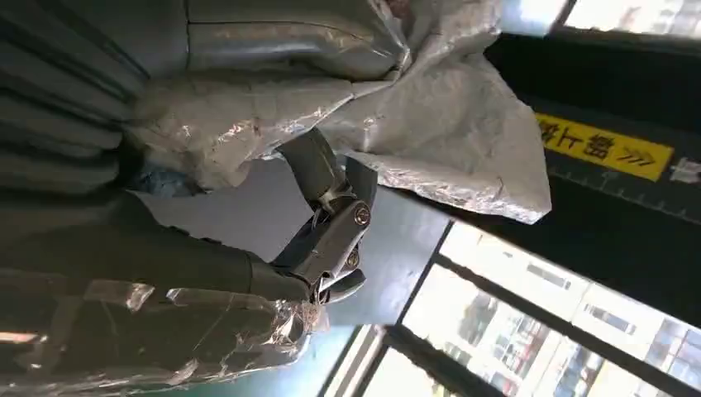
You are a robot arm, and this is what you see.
Q1. If I'm looking through this camera, how far away is the spot at (670, 102)?
A1. 21cm

Q2. Is the separation between the spot at (569, 114) and the camera under 10cm?
A2. No

Q3. Say the depth of the spot at (631, 169).
A3. 22cm

Q4. How far off is the spot at (625, 177) from the spot at (670, 102)?
A4. 5cm

Q5. what is distance of the spot at (625, 177) to the camera
A5. 22cm

Q6. Work out how far the spot at (596, 115) is from the camera's viewpoint.
A6. 23cm

Q7. Measure the spot at (569, 114) to the spot at (654, 184), straight line.
A7. 7cm

Q8. How far does the spot at (654, 184) lie from the point of view of this shot?
A8. 21cm

